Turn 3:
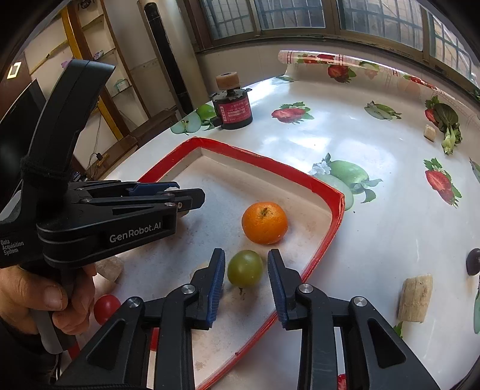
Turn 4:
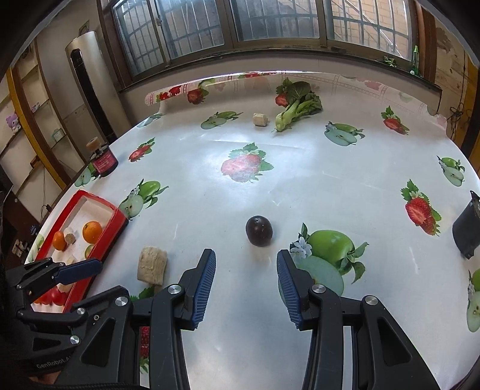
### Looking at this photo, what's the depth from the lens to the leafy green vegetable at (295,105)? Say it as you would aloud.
Twelve inches.

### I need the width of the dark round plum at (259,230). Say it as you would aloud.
One inch.

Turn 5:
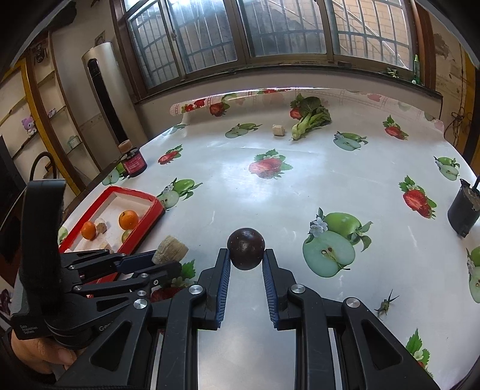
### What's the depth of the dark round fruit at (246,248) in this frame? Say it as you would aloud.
Four inches.

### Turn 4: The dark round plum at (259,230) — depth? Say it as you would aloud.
Six inches.

